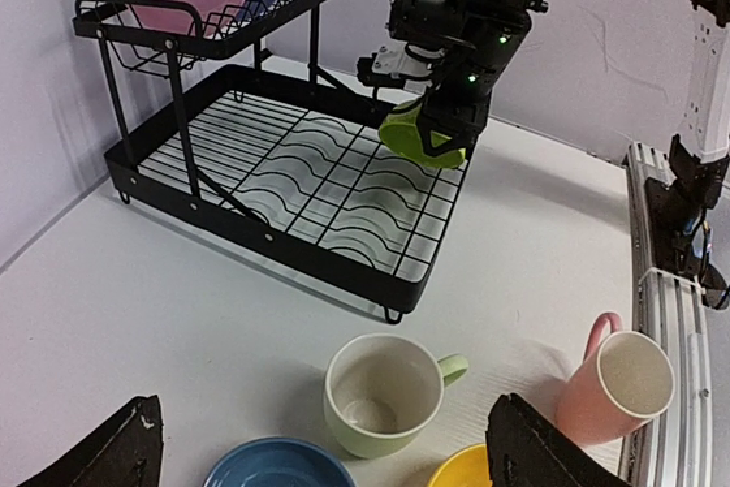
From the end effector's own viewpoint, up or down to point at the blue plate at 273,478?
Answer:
down
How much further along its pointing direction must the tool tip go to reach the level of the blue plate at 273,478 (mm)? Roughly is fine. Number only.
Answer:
117
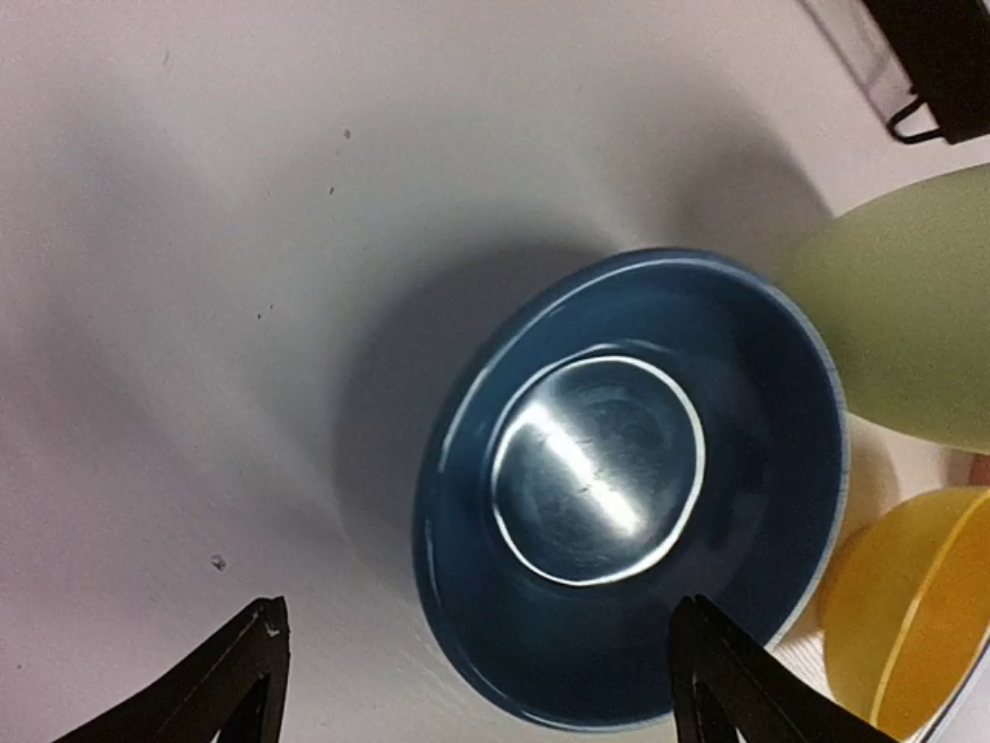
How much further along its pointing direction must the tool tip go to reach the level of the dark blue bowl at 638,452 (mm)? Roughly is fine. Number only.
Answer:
55
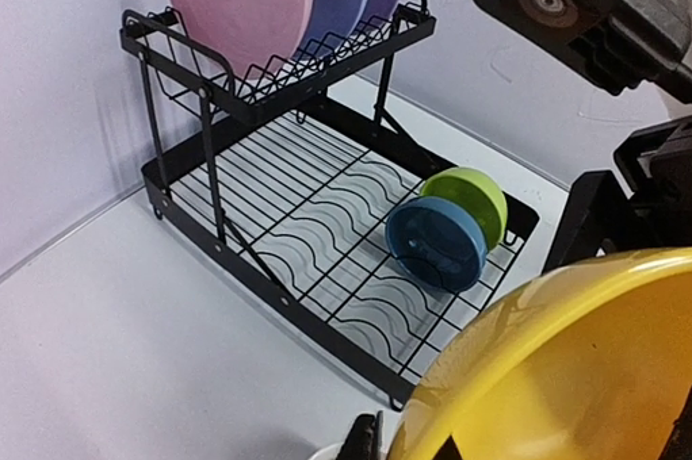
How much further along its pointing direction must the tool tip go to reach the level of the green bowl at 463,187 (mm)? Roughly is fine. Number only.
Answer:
402
